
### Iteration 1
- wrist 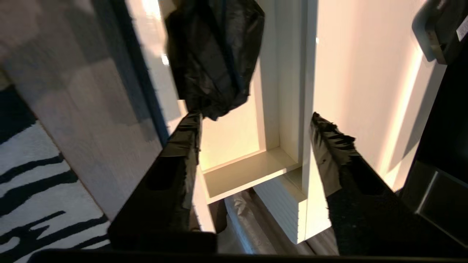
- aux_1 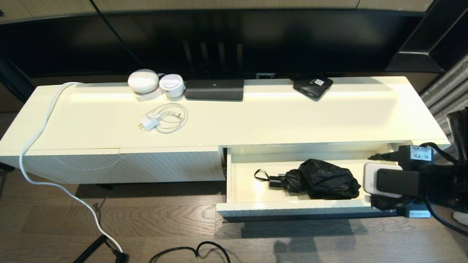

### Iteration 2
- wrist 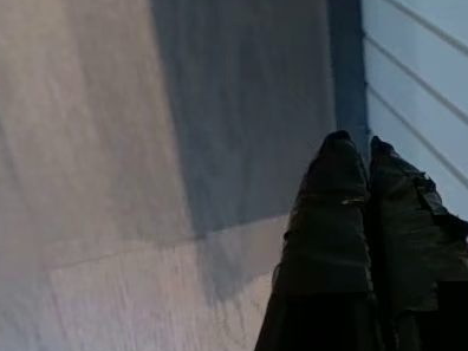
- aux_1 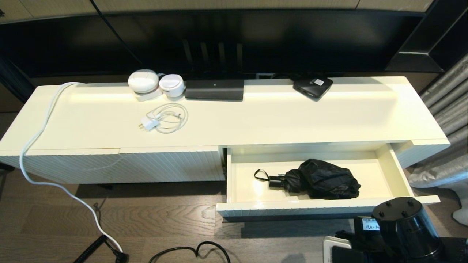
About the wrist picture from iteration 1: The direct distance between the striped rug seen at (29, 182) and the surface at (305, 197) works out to 68.4 centimetres.
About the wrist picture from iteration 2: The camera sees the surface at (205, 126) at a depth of 59.5 centimetres.
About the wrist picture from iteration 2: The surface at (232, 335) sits 68.8 centimetres from the camera.
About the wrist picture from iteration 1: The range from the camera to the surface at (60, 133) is 59.1 centimetres.
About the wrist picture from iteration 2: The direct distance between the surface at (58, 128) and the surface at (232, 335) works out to 24.9 centimetres.
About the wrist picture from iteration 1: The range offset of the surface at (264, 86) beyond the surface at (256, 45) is 14.2 centimetres.
